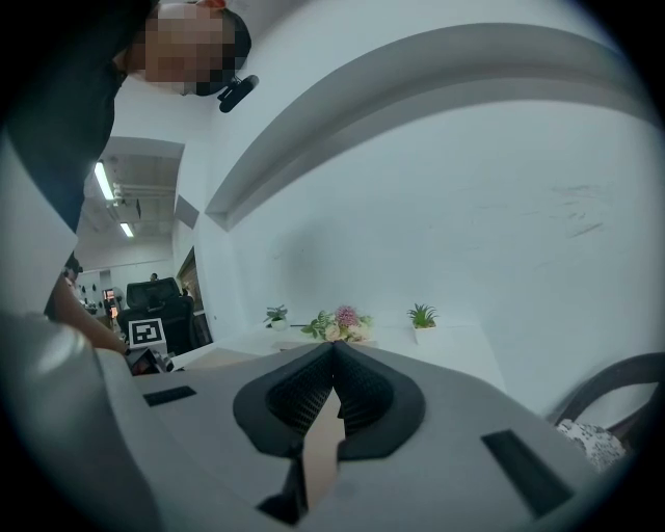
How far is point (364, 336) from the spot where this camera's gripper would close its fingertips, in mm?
319

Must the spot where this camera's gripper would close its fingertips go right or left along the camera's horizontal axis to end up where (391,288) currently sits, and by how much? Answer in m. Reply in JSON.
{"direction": "right", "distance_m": 0.165}

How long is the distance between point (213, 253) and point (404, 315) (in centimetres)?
117.0

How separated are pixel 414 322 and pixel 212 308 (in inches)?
45.07

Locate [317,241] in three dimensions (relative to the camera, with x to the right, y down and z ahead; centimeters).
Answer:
(-5.8, -8.2, 54.7)

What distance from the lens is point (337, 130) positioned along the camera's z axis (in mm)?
447

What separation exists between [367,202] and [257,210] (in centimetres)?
60.1

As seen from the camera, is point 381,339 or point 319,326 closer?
point 381,339

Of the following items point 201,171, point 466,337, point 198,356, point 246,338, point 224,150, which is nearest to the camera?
point 466,337

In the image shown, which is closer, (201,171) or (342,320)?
(342,320)

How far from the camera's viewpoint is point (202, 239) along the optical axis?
2.858 ft

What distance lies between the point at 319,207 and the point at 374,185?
7.96 inches

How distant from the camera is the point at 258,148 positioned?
50.6 cm

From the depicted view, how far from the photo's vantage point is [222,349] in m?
0.423

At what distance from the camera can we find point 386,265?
42.0 cm

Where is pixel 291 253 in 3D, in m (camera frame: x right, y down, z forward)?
(-0.174, -0.049, 0.628)

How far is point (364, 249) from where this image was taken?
45.2 cm

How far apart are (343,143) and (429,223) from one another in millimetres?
373

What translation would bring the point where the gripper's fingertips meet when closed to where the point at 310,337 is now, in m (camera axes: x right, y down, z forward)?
(-0.067, 0.172, 0.355)

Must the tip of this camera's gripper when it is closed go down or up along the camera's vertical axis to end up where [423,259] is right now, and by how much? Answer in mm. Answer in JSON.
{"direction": "up", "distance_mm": 67}

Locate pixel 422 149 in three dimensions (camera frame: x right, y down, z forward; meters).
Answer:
(0.228, -0.300, 0.322)

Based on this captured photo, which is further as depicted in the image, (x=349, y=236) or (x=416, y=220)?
(x=349, y=236)

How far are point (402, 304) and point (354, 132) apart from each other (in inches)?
21.57

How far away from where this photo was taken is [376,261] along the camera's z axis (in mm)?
434

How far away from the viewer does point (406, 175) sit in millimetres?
357

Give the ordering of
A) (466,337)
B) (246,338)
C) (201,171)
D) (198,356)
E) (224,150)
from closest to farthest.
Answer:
(466,337), (198,356), (246,338), (224,150), (201,171)

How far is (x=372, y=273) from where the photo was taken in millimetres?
445
